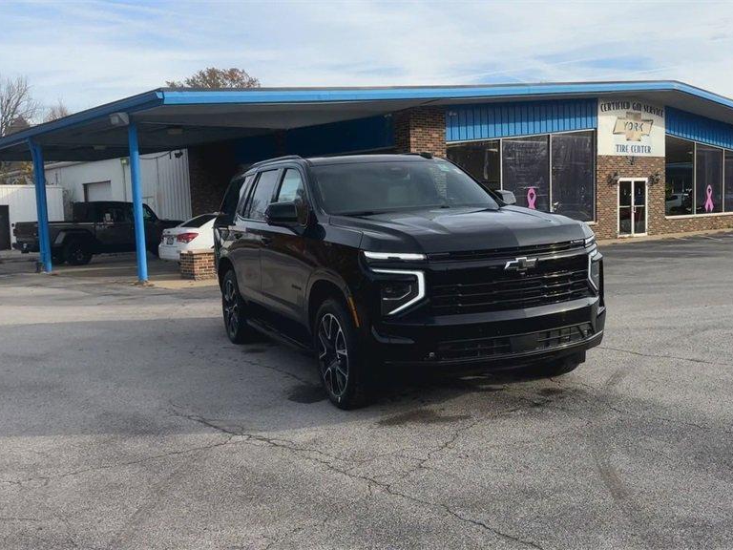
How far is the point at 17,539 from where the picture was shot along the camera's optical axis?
3887mm

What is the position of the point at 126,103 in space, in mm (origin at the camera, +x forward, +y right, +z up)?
(15340, -4752, 3394)

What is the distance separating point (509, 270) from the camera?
17.3 feet

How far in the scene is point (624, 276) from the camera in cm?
1427

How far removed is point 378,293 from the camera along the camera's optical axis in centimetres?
530

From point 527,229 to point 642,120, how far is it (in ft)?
74.7

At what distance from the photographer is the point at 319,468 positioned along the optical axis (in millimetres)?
4674

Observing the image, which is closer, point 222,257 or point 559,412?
point 559,412

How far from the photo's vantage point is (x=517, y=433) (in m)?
5.13

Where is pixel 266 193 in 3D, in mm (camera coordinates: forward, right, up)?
(7832, -1012, 829)

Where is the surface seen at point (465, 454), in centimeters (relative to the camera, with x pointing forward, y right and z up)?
(476, 62, -112)

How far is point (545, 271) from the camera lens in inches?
213

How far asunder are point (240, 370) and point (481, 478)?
3.65 meters

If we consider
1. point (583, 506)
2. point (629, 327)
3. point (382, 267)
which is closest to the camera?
point (583, 506)

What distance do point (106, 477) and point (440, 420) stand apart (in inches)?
88.9

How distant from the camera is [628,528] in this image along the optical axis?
11.9 feet

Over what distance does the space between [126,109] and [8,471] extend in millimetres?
11850

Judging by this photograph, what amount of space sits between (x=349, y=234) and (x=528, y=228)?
130 cm

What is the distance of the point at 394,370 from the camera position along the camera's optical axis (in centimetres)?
535

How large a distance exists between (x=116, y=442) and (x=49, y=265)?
55.7 ft

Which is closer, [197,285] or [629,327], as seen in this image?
[629,327]

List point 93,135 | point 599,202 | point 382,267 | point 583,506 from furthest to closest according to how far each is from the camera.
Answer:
point 599,202 → point 93,135 → point 382,267 → point 583,506

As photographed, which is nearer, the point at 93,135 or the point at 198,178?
the point at 93,135
